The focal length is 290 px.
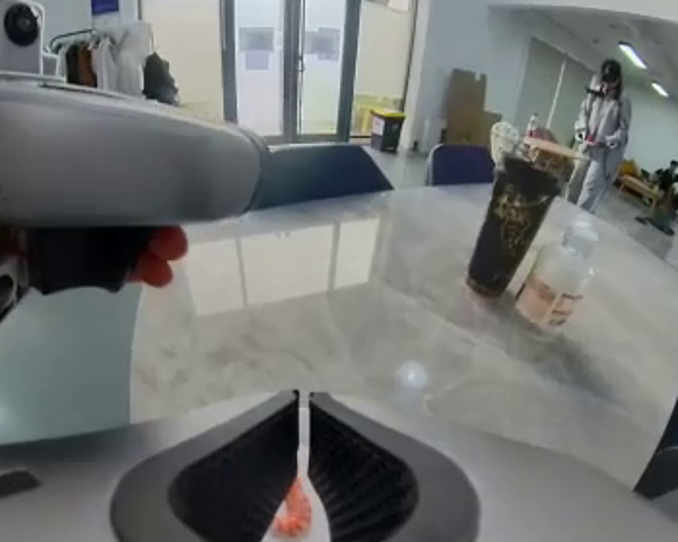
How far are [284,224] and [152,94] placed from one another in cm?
287.8

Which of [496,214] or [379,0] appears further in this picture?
[379,0]

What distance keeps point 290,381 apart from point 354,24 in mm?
4153

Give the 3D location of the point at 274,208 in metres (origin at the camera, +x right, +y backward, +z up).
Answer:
(-0.130, -0.578, 0.127)

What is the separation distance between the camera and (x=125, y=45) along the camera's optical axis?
6.051 feet

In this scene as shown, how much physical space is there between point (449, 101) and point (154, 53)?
12.286 ft

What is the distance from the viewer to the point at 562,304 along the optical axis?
11.97 inches

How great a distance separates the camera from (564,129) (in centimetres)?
463.5

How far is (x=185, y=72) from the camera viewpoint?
2.600 meters

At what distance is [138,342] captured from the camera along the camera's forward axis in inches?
11.30

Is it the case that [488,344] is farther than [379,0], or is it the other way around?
[379,0]

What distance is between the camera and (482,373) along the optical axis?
0.300 m

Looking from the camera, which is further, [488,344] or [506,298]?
[506,298]

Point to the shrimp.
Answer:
[296,508]

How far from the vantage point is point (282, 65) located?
2988 mm

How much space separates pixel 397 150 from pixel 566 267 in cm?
413.9

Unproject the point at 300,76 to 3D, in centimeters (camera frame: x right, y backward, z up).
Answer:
(-43.9, -314.1, 237.6)

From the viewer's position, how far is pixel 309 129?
3639 millimetres
